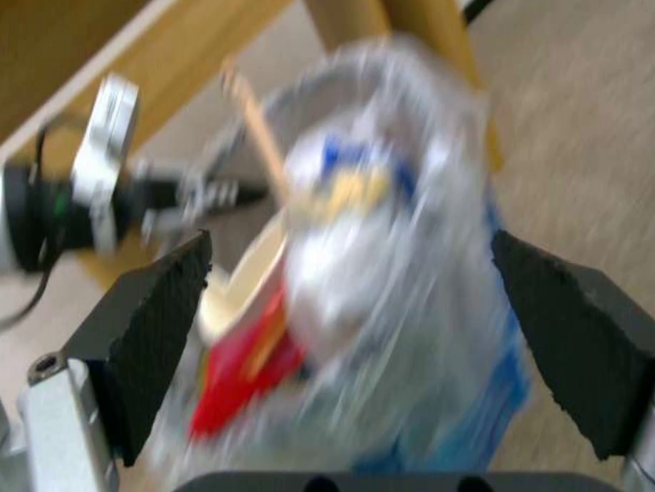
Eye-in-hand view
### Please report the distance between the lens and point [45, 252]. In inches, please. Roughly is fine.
9 in

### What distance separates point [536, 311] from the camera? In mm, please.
102 mm

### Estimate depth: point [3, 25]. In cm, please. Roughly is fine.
65 cm

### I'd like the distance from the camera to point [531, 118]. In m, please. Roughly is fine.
0.74 m

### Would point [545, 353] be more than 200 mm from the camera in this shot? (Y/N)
N

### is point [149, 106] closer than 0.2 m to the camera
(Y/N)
N

